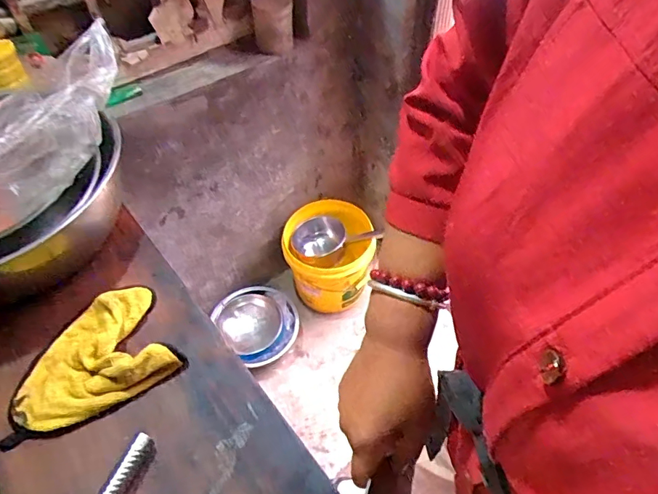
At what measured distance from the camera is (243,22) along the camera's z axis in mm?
980

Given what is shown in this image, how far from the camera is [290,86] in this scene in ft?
3.54

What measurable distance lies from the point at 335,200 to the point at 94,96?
93.1 cm

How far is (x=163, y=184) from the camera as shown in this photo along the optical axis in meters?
1.03

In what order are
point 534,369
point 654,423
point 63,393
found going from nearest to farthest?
1. point 654,423
2. point 534,369
3. point 63,393

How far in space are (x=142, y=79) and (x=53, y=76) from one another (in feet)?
0.59

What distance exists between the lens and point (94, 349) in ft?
1.71

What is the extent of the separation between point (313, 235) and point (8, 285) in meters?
0.96

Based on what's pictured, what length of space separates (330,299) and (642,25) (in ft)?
4.19

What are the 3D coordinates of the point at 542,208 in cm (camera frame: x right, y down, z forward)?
(8.3, -1.5, 17.9)

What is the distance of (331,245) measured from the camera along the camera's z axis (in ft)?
4.81

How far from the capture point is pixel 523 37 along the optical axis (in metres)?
0.21

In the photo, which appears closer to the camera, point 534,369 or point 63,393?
point 534,369

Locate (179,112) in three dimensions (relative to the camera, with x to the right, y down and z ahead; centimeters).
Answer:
(-30.6, -27.6, 94.0)

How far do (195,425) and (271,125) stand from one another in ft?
2.62

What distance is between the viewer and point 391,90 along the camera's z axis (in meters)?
1.12

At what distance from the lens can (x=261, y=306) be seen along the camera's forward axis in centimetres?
139.1

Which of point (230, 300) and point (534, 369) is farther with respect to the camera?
point (230, 300)

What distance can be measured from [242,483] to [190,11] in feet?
2.76

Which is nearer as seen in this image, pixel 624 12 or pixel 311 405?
pixel 624 12

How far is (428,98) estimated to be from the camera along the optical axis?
1.137 ft

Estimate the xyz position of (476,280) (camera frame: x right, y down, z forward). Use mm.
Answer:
(68, 15, 212)

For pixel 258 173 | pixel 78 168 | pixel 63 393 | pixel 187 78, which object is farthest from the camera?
pixel 258 173
